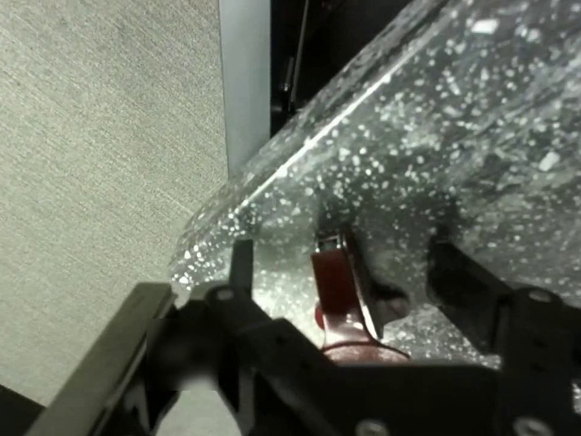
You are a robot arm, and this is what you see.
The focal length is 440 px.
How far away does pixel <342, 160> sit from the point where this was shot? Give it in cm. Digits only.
14.7
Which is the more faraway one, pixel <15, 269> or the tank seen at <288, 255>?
Not found
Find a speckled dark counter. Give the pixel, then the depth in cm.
<547, 181>, 14.7 cm
